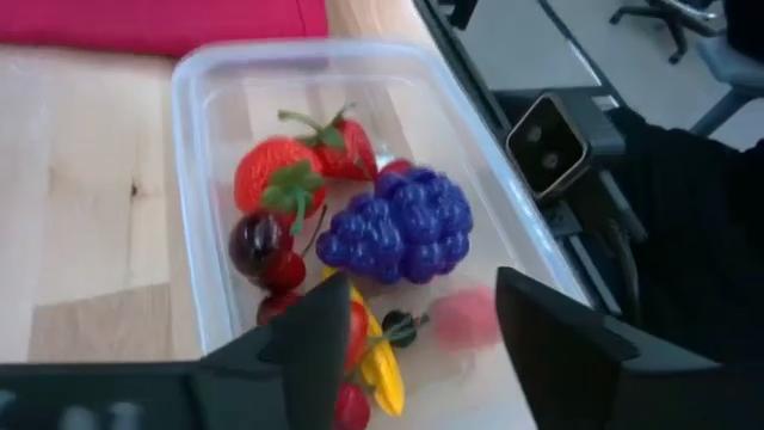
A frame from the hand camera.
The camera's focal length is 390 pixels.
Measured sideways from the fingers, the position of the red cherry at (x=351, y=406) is 2 cm to the left.
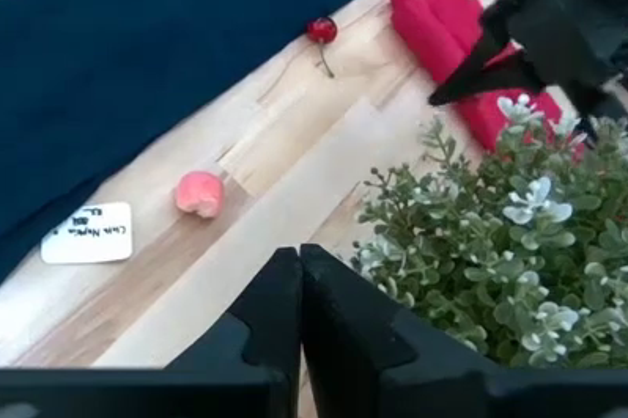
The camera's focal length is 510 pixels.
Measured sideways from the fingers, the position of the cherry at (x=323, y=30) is 5 cm to the right.
